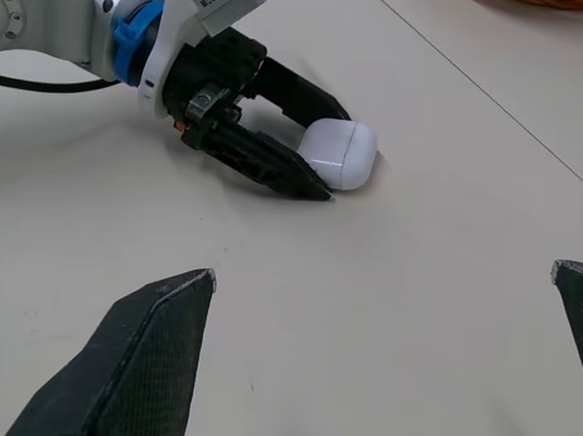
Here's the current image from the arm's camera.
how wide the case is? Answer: 48 millimeters
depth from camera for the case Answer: 307 millimeters
